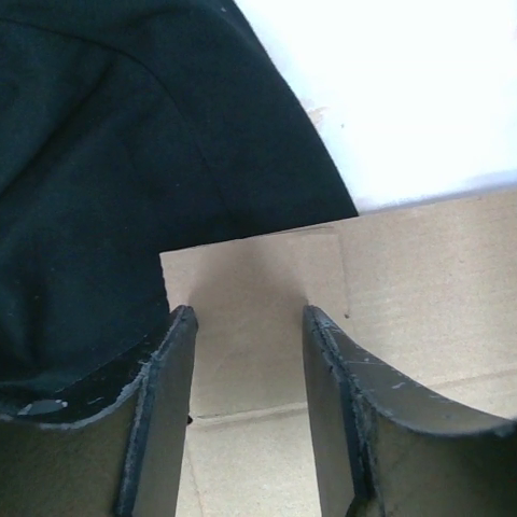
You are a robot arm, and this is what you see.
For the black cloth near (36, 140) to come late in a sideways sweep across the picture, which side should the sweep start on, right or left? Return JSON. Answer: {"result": "right"}
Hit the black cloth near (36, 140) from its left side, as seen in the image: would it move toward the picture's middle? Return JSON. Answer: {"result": "yes"}
